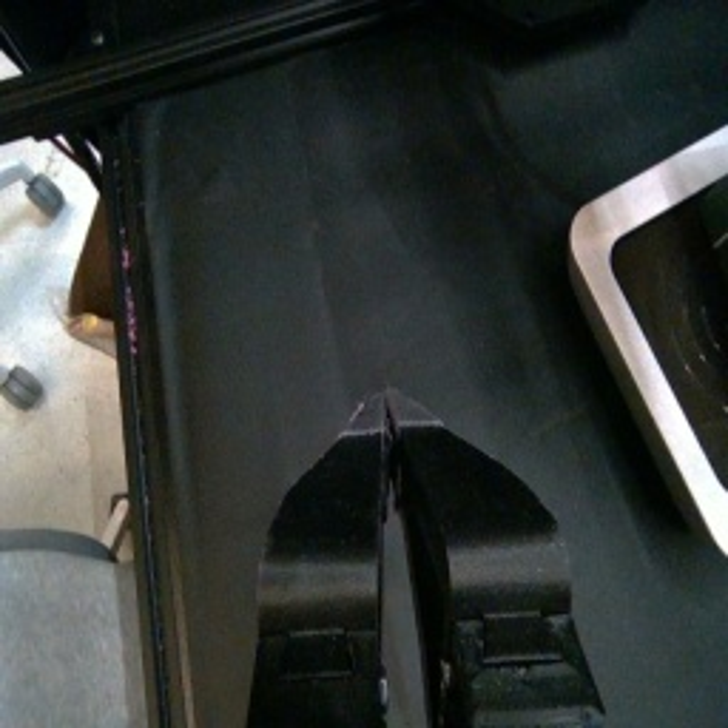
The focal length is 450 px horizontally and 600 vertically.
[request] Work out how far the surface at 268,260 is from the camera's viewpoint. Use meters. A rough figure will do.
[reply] About 0.29 meters from the camera.
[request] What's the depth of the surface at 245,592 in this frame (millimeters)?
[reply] Estimated at 231 millimeters.
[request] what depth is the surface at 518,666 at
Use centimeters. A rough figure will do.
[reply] Close to 7 centimeters.
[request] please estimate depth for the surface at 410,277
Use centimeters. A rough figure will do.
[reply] Its depth is about 28 centimeters.
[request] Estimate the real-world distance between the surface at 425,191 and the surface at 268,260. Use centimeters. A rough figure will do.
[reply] It comes to 11 centimeters.
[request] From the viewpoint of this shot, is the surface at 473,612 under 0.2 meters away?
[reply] yes
